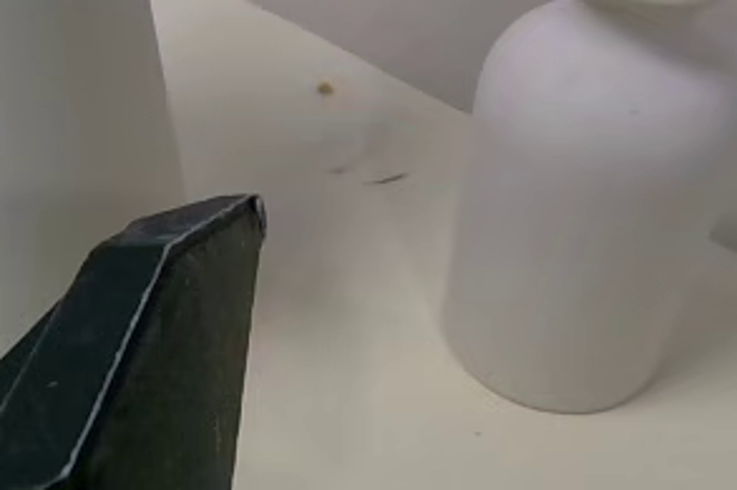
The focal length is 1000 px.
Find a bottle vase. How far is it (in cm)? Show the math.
Pixel: (584, 197)
Edges: (472, 128), (718, 215)
Size in pixels = √((718 - 472)² + (215 - 128)²) = 261 px
Physical size ≈ 7.2 cm
Distance = focal length × physical size / size in pixels = 1000 × 7.2 / 261 = 27.6 cm
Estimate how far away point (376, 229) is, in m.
0.372
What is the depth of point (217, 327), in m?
0.085
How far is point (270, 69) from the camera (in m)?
0.453
